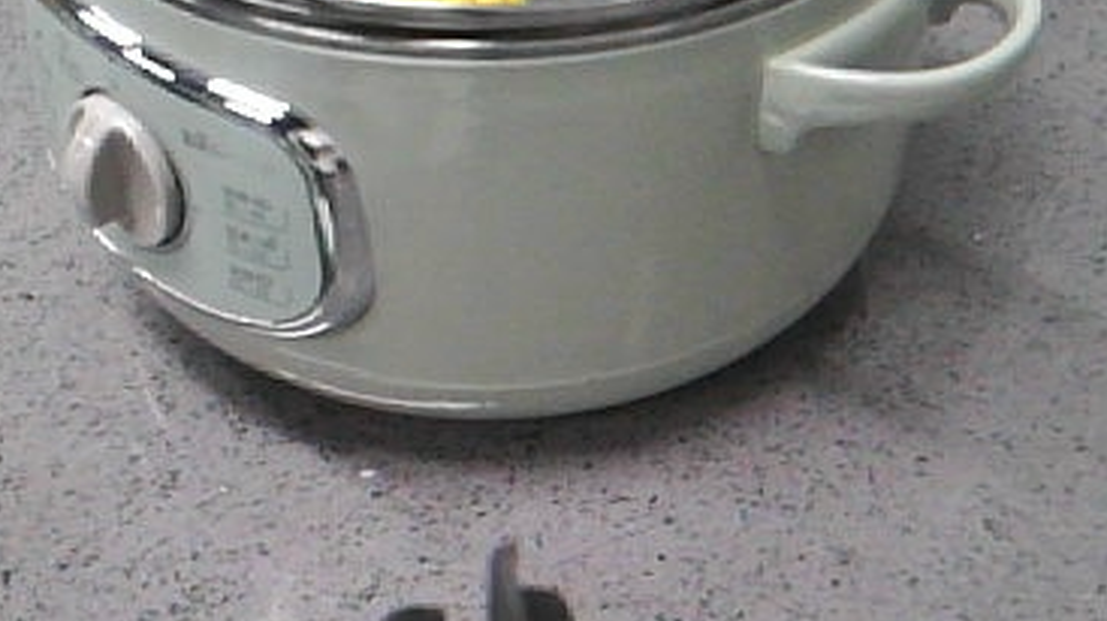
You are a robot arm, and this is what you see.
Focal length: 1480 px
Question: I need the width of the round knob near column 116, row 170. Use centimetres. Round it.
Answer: About 4 centimetres.

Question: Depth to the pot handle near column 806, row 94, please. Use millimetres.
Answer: Roughly 320 millimetres from the viewpoint.

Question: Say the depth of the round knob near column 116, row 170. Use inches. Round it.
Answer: I'd estimate 14 inches.

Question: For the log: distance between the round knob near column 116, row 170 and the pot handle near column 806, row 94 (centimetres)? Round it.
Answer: Somewhere around 16 centimetres.

